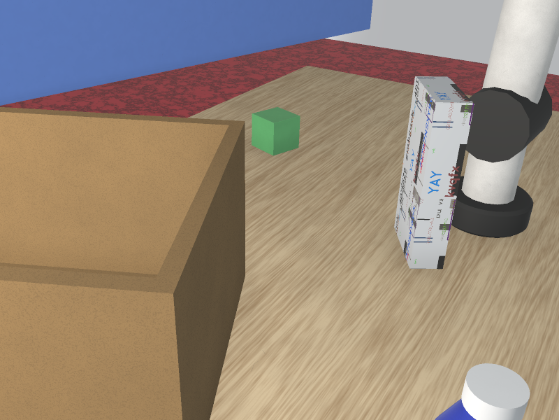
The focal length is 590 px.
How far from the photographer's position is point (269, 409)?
0.458 metres

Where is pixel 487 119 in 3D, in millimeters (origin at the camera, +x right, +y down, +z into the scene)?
(228, -99, 644)

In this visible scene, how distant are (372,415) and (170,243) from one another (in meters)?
0.256

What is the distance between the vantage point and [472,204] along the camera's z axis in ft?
2.279

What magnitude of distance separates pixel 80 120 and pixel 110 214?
9.7cm

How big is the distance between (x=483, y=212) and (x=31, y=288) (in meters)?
0.523

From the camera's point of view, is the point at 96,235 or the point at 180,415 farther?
the point at 96,235

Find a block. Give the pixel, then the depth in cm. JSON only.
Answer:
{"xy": [275, 131], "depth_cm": 87.5}

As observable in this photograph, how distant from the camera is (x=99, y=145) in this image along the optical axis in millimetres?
542

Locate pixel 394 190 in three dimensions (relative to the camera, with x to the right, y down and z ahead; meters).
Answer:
(0.156, -0.027, 0.800)

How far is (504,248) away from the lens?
0.676 metres

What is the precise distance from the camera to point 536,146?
954 mm

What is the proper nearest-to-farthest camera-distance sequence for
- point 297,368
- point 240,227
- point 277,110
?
point 297,368 < point 240,227 < point 277,110

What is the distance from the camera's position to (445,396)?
18.67 inches

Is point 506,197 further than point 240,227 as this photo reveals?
Yes

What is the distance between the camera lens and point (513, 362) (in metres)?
0.510

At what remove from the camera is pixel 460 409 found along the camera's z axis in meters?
0.299

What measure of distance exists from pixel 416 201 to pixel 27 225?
1.299 feet

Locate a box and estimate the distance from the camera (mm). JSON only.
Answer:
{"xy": [432, 169], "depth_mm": 577}
